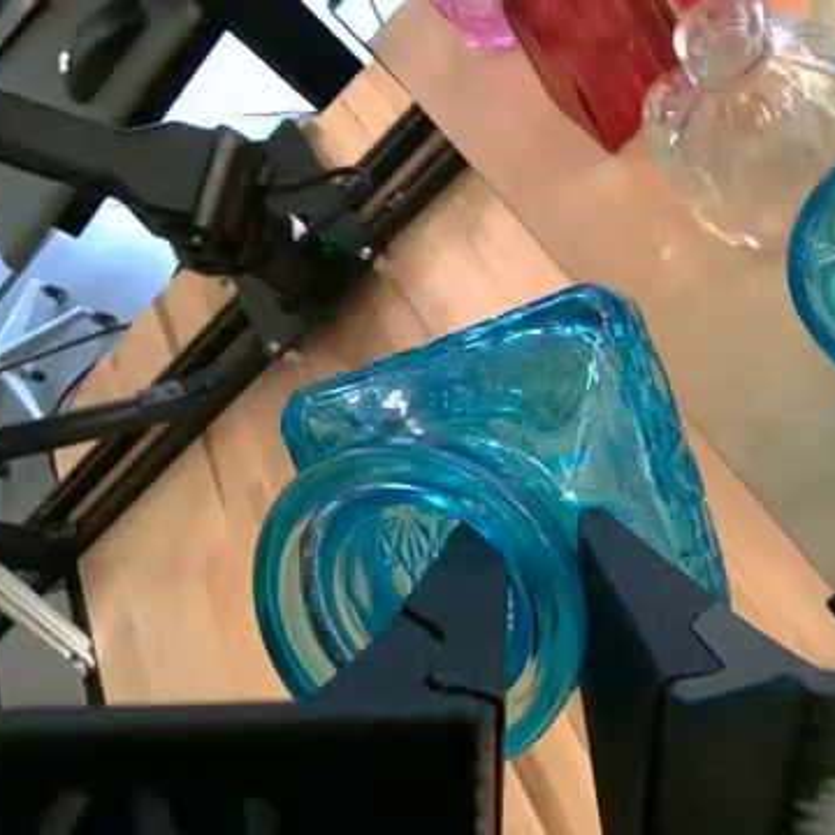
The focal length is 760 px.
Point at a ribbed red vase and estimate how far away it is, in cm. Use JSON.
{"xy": [594, 42], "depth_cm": 28.9}
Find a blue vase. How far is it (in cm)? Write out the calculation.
Location: (506, 427)
Opposite edges: (261, 627), (693, 464)
Span in pixels = sqrt((693 - 261)^2 + (627 - 464)^2) = 462 px
Real span ≈ 7.3 cm
Distance from the camera = focal length * real span / span in pixels = 760 * 7.3 / 462 = 12.0 cm
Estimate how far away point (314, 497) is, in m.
0.10
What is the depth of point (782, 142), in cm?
24.3
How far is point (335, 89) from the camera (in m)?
0.93
